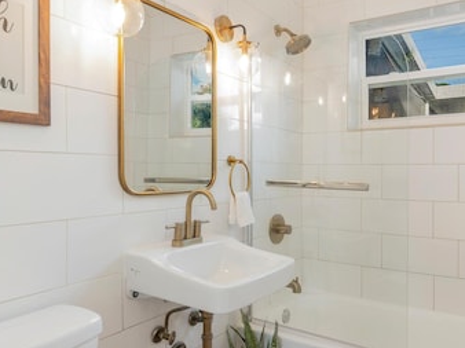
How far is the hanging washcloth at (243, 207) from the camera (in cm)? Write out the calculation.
Edge pixels: (241, 190), (241, 227)
Physical span ≈ 18.0 cm
Apparent span = 227 - 190 = 37 px
Focal length ≈ 380 px
Distance from the camera = focal length × physical span / apparent span = 380 × 18.0 / 37 = 184.9 cm
